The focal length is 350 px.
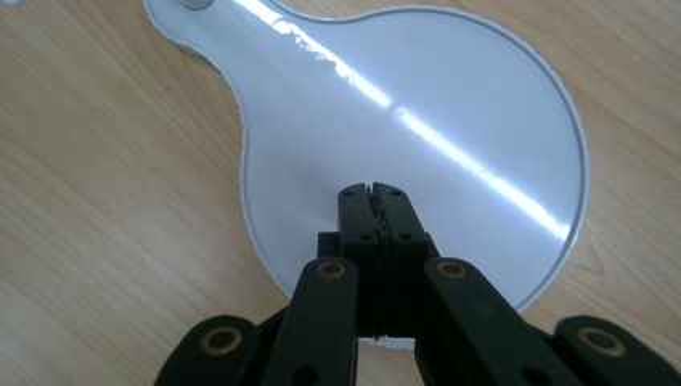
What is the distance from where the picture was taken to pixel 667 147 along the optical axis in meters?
0.171

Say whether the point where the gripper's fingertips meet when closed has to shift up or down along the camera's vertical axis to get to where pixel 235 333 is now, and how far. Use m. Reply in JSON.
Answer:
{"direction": "down", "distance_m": 0.016}

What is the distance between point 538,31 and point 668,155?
0.089m

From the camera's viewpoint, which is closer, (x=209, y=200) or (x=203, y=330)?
(x=203, y=330)

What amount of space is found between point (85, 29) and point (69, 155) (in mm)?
72

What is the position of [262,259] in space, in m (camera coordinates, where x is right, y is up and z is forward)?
(-0.040, -0.035, 0.181)

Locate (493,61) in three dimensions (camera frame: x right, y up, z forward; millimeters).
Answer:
(74, 63, 168)

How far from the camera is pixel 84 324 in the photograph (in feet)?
0.696

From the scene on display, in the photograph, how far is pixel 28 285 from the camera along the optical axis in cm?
21.4

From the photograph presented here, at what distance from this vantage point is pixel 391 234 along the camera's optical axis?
8.5 cm

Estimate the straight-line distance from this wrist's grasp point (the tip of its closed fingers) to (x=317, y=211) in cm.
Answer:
7.1

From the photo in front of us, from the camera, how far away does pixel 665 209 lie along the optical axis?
17.3 cm

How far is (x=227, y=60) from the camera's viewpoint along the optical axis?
0.587ft

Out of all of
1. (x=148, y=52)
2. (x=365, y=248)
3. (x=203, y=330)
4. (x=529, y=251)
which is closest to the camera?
(x=203, y=330)

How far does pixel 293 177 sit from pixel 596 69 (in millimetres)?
161

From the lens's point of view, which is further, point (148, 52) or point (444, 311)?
point (148, 52)

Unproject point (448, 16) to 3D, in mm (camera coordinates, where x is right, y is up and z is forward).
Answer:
(53, 85, 168)

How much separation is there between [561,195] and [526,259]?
0.035 metres

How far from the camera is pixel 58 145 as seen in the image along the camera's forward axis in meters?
0.205

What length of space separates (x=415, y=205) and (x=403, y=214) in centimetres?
8.4

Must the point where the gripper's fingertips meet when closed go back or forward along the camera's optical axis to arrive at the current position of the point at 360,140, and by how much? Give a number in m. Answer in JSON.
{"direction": "forward", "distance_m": 0.065}

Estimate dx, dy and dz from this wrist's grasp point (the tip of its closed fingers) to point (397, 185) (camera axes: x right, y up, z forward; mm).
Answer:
(20, 10, 64)

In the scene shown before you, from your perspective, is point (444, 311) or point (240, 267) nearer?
point (444, 311)

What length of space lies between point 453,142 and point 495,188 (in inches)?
1.21

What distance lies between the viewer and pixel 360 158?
0.178 m

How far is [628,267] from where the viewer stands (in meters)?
0.177

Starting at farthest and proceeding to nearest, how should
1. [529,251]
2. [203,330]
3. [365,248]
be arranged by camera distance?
[529,251], [365,248], [203,330]
